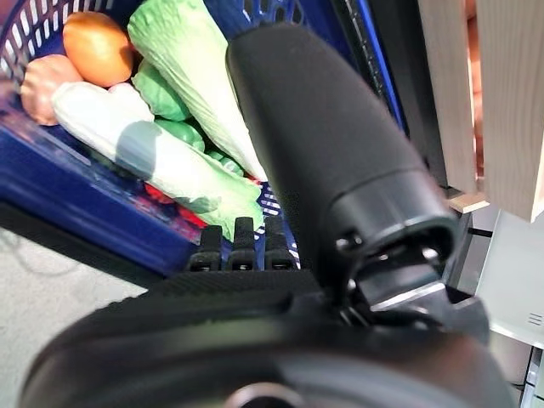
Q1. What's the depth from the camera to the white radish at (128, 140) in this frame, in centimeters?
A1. Estimated at 29.4 cm.

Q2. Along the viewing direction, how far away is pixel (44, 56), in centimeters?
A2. Maybe 28.9 cm.

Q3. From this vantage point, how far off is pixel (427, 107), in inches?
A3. 13.4 in from the camera.

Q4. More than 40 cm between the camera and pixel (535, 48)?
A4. No.

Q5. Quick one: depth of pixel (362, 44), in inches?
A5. The depth is 10.7 in.

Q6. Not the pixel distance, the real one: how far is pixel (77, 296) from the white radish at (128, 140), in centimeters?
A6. 28.9 cm

